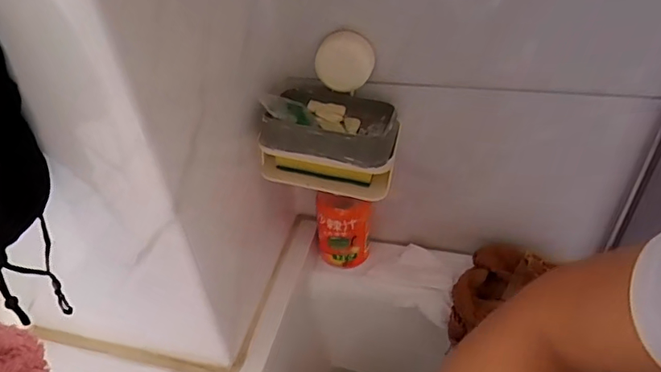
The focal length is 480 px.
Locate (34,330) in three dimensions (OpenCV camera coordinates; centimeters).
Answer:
(-33.5, 16.3, 52.5)

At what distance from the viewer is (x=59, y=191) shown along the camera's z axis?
0.40 m

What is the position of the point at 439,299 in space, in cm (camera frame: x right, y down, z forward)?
(12.2, 12.9, 55.3)

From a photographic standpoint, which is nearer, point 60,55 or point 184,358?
point 60,55

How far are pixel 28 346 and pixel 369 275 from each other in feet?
1.27

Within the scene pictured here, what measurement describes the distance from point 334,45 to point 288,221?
23.1 cm

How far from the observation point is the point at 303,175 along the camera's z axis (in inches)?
18.92

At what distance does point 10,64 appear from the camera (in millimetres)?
293

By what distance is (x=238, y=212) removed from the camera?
558mm

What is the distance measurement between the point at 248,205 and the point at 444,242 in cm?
23.9

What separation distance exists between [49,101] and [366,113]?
0.907ft

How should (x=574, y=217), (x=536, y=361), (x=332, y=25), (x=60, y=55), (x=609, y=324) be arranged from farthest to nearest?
(x=574, y=217), (x=332, y=25), (x=536, y=361), (x=609, y=324), (x=60, y=55)

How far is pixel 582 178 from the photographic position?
1.636 feet

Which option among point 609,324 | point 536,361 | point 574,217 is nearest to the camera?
point 609,324

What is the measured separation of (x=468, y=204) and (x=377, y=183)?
5.39 inches

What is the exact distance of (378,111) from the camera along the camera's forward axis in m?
0.47

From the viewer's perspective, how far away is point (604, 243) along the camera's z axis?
1.770 ft

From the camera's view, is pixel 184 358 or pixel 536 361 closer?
pixel 536 361

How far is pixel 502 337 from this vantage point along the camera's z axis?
38.8cm

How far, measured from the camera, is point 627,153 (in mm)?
471

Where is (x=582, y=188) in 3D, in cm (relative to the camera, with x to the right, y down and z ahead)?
(25.4, 0.3, 50.6)

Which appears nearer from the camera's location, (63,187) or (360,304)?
(63,187)

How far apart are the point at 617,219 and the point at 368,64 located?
30.7cm
